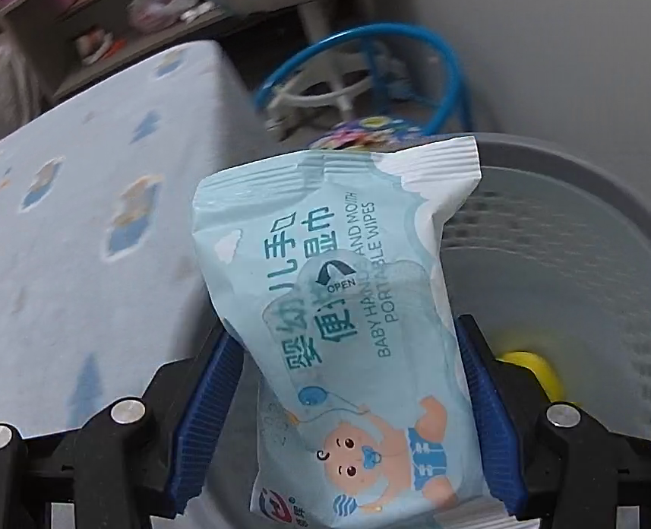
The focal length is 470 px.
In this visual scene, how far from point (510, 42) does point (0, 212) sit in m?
0.652

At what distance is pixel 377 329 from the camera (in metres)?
0.098

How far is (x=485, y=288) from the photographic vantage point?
33.2 centimetres

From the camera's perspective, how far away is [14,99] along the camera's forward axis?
116.1 cm

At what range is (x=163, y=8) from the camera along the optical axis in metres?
1.076

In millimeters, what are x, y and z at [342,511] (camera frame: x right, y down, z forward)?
(3, 55, 94)

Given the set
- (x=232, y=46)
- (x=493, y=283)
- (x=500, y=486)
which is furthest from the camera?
(x=232, y=46)

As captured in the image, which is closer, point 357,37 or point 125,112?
point 125,112

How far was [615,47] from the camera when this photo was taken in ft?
0.989

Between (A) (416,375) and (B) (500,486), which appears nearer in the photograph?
(B) (500,486)

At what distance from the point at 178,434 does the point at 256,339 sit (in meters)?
0.029

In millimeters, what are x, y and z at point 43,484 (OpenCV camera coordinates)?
(-49, 40, 65)

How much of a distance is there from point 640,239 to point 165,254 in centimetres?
29.4

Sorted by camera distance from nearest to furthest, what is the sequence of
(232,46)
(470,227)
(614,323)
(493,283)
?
(614,323) → (470,227) → (493,283) → (232,46)

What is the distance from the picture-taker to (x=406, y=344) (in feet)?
0.320

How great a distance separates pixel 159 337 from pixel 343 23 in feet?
4.425

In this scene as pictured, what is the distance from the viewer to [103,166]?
1.393ft

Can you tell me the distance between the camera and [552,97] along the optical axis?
1.483ft

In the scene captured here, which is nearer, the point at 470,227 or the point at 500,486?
the point at 500,486

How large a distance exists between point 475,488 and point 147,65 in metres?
0.642

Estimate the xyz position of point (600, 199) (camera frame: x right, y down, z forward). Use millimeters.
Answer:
(148, -31, 219)

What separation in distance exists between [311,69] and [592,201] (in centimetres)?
94.2

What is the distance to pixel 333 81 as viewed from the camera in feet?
3.307
